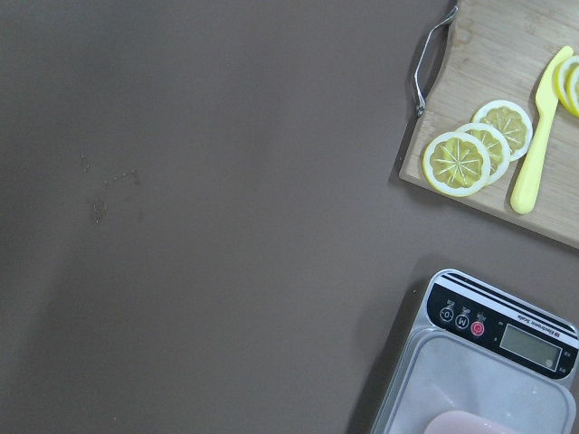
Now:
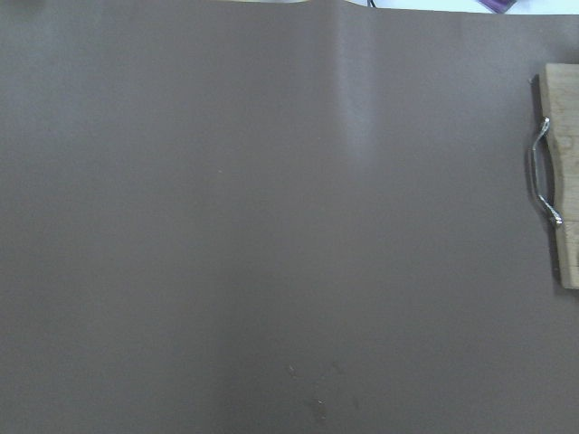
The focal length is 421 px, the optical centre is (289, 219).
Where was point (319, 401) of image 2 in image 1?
[103, 203]
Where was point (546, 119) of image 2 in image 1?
[456, 8]
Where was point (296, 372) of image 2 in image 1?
[90, 166]
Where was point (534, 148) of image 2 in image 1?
[431, 33]
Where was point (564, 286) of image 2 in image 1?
[400, 174]
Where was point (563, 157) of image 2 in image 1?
[454, 49]
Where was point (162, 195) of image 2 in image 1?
out of view
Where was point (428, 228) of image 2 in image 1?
[290, 73]
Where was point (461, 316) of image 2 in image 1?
[286, 170]
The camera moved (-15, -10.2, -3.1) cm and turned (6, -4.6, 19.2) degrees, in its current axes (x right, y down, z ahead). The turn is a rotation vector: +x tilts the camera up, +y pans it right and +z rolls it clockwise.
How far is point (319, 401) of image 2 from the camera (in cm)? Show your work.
Same point in image 1: (103, 203)
Lens distortion: small
With the camera's turn undone = (103, 203) rotated by (-6, 4.6, -19.2) degrees = (152, 301)
Disparity in x = 152 - 319 = -167 px
Pixels from centre = 152 - 289 = -137 px
Depth = (focal length * move right - pixels from centre * move ahead) / disparity = (421 * (-15) - (-137) * (-3.1)) / (-167) = (-6315 - 424.7) / (-167) = -6739.7 / (-167) = 40.4 cm
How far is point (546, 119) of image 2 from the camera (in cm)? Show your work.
Same point in image 1: (456, 8)
Lens distortion: small
With the camera's turn undone = (456, 8) rotated by (-6, 4.6, -19.2) degrees = (415, 8)
Disparity in x = 415 - 546 = -131 px
Pixels from centre = 415 - 289 = 126 px
Depth = (focal length * move right - pixels from centre * move ahead) / disparity = (421 * (-15) - 126 * (-3.1)) / (-131) = (-6315 - (-390.6)) / (-131) = -5924.4 / (-131) = 45.2 cm
